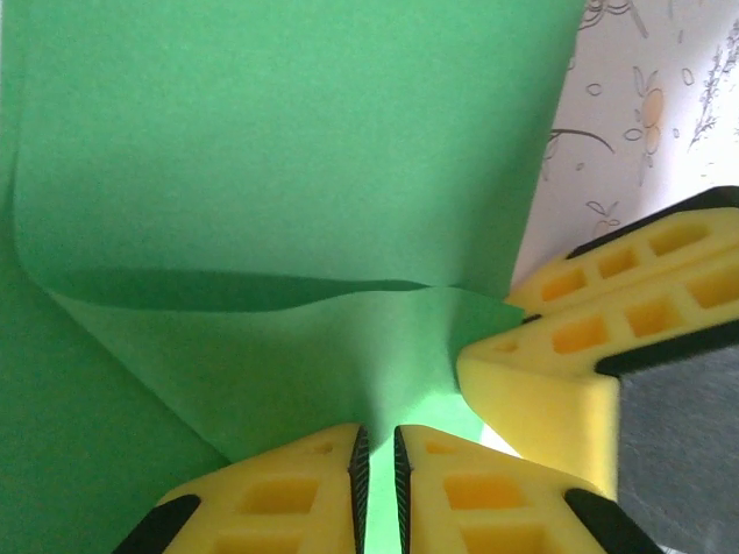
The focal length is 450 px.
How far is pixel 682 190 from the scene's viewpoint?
0.540ft

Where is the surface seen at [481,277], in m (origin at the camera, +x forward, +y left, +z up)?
(0.105, -0.026, 0.000)

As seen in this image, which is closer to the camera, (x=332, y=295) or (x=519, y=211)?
(x=332, y=295)

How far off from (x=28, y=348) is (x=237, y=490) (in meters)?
0.03

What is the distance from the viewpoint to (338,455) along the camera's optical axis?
7.5 centimetres

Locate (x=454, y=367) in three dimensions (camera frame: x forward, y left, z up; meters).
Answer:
(0.105, -0.020, -0.021)

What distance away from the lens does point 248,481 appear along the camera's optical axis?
2.69 inches

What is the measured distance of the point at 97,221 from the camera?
0.06 m

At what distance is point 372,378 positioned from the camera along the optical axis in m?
0.09

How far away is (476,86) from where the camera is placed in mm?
91

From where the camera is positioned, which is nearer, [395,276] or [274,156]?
[274,156]

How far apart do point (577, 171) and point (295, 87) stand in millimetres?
85

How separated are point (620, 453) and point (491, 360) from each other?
0.092ft

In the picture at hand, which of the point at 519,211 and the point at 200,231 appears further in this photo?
the point at 519,211

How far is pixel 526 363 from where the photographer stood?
0.281 feet

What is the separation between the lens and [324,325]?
8.0 centimetres

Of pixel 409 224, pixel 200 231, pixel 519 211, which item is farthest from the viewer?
pixel 519 211

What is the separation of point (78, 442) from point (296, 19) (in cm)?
6.7

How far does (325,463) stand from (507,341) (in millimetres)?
47

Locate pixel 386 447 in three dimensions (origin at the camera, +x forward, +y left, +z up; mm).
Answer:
(98, -4, -37)

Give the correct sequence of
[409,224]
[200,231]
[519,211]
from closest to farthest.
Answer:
1. [200,231]
2. [409,224]
3. [519,211]

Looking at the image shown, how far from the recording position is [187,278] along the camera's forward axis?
2.54 inches
